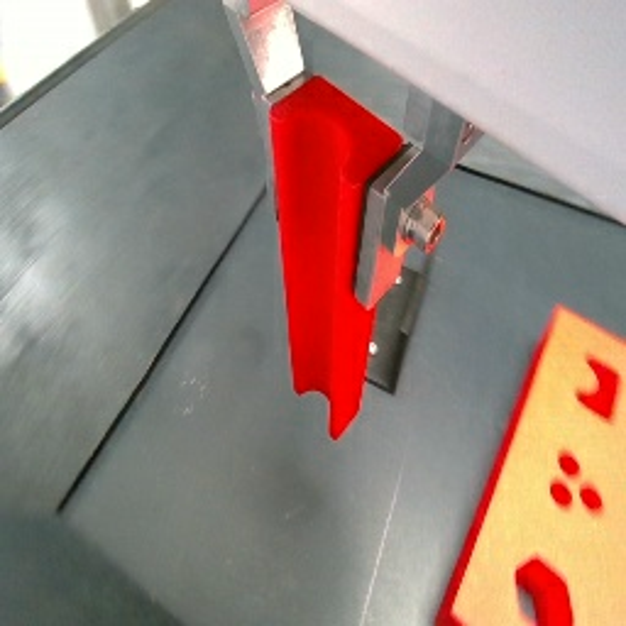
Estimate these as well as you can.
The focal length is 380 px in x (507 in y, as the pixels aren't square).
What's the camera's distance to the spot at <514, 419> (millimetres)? Looks like 321 mm.
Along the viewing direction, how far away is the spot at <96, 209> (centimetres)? 37 cm from the camera.
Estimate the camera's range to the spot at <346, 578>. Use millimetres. That's 293 mm.
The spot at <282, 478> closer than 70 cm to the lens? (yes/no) yes
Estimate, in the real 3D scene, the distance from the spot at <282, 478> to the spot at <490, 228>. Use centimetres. 33 cm or so.
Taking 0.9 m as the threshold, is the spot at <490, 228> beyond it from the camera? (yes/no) no
